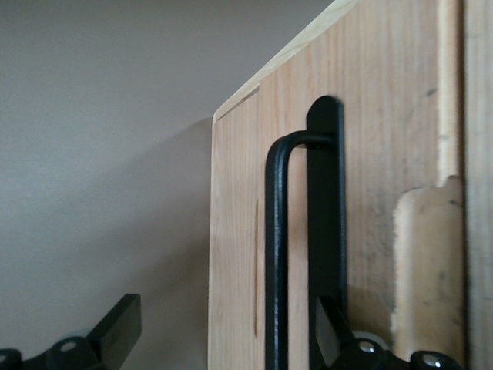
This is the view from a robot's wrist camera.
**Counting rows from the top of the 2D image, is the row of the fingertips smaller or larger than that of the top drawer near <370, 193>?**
larger

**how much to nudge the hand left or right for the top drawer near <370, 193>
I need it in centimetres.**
right: 6.9

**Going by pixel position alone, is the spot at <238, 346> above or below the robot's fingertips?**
below

